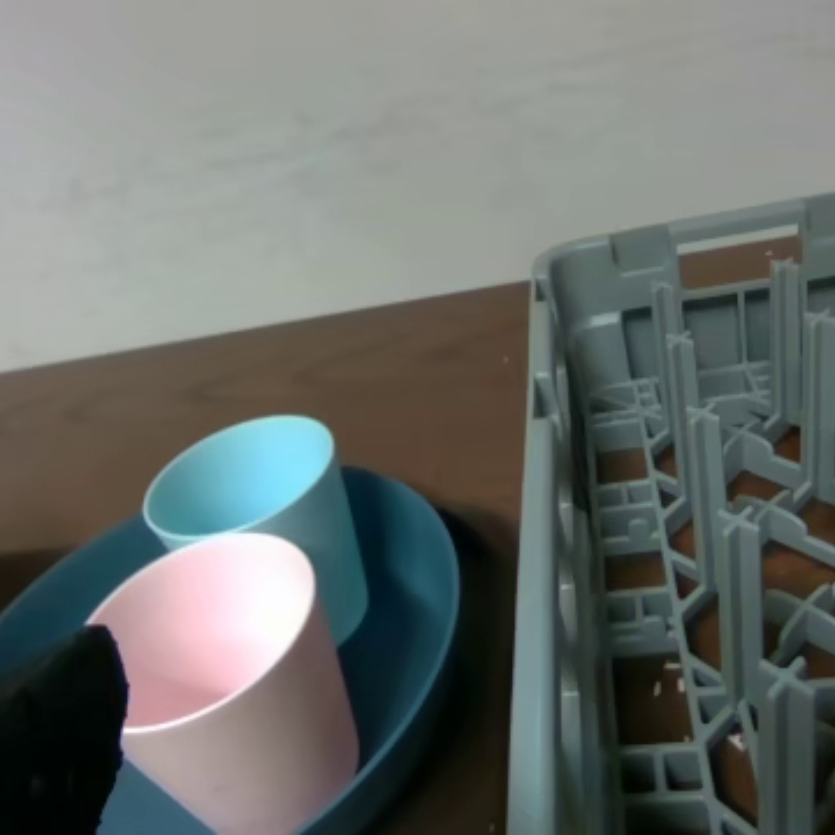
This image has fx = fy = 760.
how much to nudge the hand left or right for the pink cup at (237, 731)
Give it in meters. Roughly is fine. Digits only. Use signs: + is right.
-0.06
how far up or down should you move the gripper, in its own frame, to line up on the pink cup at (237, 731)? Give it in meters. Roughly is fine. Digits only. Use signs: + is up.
-0.09
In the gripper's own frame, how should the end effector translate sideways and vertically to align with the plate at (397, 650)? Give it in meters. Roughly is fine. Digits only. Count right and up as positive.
-0.03, -0.14
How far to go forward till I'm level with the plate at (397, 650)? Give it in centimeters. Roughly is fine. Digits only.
17
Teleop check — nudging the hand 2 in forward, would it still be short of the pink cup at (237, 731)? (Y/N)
Y
